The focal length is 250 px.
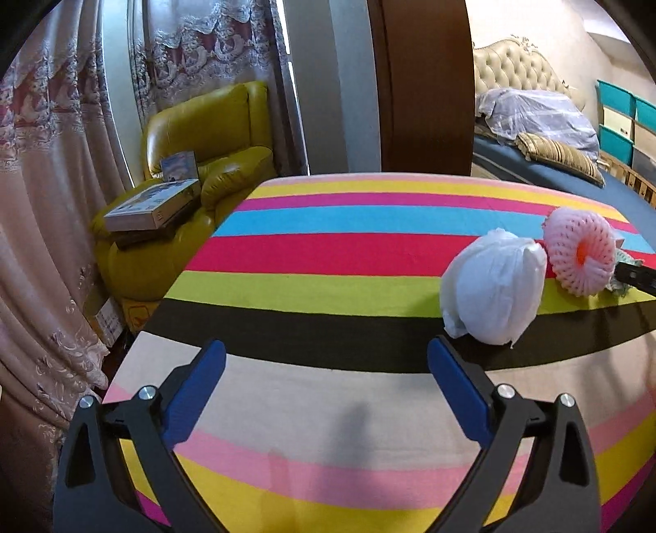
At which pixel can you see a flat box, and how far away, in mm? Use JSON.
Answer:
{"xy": [152, 207], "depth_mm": 743}

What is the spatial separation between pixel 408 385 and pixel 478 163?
5.402 ft

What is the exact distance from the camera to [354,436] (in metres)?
0.119

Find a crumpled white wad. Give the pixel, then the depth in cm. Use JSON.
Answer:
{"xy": [494, 287], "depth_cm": 11.6}

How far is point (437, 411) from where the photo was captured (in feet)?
0.397

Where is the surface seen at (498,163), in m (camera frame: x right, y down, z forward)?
(0.968, -0.605, 1.113)

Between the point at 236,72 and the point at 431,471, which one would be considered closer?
the point at 431,471

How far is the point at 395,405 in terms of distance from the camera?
0.130 m

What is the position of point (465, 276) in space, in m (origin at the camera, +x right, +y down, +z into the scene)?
(0.081, 0.004, 0.135)

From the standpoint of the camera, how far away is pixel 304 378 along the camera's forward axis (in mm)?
151

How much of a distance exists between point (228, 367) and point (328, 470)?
10.0cm

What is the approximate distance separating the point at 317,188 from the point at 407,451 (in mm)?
362

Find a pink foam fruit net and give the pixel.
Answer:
(580, 256)

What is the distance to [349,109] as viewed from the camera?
1155 mm

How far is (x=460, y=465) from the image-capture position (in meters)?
0.092

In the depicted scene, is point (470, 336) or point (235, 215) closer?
point (470, 336)

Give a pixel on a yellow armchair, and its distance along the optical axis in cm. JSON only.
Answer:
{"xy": [197, 143], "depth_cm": 114.2}

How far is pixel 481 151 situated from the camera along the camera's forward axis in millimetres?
1236

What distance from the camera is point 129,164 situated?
1.127 m

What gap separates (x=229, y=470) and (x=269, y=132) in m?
1.540

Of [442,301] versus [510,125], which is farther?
[510,125]
